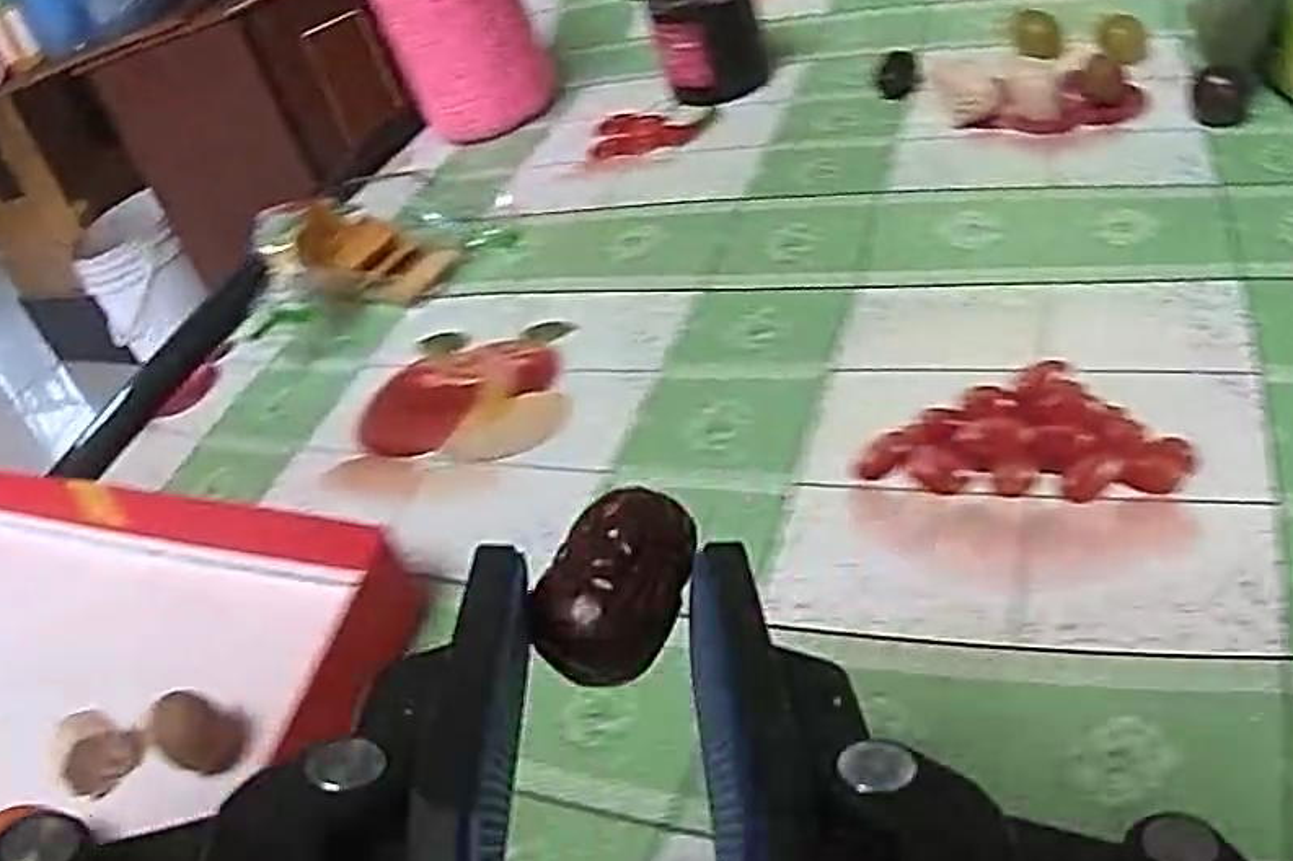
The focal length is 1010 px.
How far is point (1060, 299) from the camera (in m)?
0.301
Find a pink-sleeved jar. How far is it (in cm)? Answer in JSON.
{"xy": [450, 20], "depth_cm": 50.8}
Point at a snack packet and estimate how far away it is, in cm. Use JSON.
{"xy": [369, 248], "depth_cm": 43.8}
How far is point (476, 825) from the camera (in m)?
0.072
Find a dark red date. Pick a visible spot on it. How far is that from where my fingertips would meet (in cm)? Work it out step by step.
Where the fingertips would meet: pixel (609, 604), depth ≈ 12.9 cm
Dark red date: pixel (613, 586), depth ≈ 12.0 cm
Forward = object depth - fingertip depth = 12.0 - 12.9 = -0.9 cm
Right of the fingertips ≈ 0.1 cm
Down from the fingertips ≈ -0.5 cm
Distance = sqrt(forward^2 + right^2 + down^2) = sqrt((-0.9)^2 + 0.1^2 + (-0.5)^2) = 1.0 cm
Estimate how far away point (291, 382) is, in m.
0.410
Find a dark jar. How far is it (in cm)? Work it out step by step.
Pixel: (711, 36)
Edge pixels: (657, 51), (760, 23)
Span in pixels = sqrt((760 - 657)^2 + (51 - 23)^2) = 107 px
Actual span ≈ 5.4 cm
Depth = focal length * actual span / span in pixels = 1010 * 5.4 / 107 = 51.0 cm
